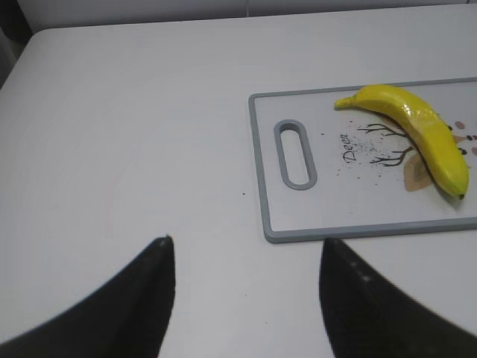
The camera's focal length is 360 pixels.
Operator: How far is the grey handle at (287, 124) from where the fingertips are (metres)? A rough figure will do.
Robot: 0.36 m
